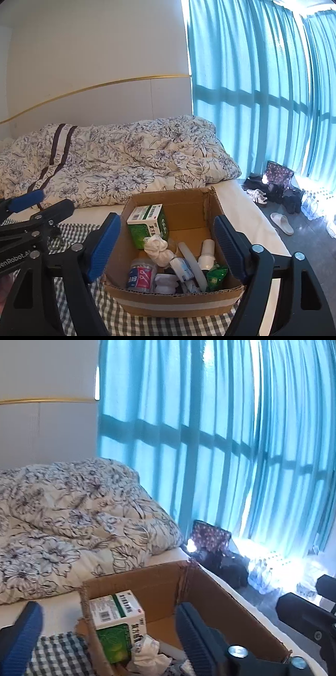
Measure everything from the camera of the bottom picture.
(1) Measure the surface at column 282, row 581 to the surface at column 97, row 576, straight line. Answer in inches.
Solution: 64.9 inches
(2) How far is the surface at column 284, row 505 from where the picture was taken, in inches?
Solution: 80.8 inches
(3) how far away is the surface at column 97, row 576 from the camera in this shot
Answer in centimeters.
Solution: 53.4 centimeters
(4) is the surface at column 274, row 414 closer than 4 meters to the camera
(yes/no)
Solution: yes
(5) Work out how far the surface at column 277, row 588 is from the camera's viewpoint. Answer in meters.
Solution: 1.675 meters
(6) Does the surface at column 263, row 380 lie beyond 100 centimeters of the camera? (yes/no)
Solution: yes
